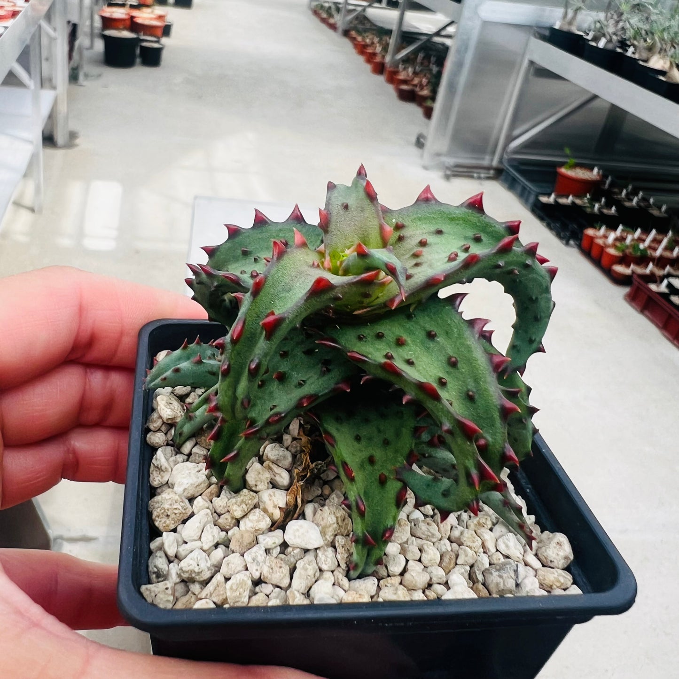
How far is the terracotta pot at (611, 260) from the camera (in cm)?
254.7
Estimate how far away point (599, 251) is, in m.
2.639
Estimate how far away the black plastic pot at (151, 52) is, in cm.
421.9
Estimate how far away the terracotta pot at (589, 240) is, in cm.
268.6
